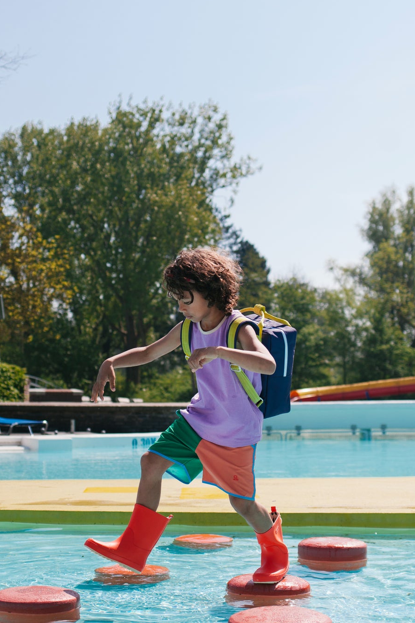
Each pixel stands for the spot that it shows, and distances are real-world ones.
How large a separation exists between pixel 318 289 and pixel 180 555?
36.5 m

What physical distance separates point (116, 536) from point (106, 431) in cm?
1214

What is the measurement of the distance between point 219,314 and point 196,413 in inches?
17.9

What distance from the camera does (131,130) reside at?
33.8 meters

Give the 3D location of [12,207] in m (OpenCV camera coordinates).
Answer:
(-8.47, -4.51, 36.08)

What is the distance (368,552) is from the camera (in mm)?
4838

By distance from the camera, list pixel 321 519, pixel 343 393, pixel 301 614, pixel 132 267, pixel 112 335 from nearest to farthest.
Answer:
pixel 301 614
pixel 321 519
pixel 343 393
pixel 132 267
pixel 112 335

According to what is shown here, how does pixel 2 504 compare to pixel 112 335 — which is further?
pixel 112 335

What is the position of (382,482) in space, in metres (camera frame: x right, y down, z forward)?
(1.50, 1.47, 7.09)

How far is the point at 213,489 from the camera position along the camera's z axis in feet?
21.9

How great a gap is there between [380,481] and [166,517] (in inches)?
154

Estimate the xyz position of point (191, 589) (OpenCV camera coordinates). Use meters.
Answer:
(-0.08, 1.35, 3.99)

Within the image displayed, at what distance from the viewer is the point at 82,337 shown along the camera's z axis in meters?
36.5

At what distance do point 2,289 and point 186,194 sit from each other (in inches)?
351

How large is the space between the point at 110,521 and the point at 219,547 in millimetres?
866

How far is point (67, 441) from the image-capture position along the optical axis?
46.7 feet

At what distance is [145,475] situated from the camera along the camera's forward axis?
370 cm

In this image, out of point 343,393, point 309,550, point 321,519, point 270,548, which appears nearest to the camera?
point 270,548

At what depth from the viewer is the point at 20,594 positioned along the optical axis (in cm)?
343

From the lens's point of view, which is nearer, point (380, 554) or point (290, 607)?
point (290, 607)

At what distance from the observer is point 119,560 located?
3.65m

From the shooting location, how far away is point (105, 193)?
32751mm

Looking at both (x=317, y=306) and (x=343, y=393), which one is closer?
(x=343, y=393)
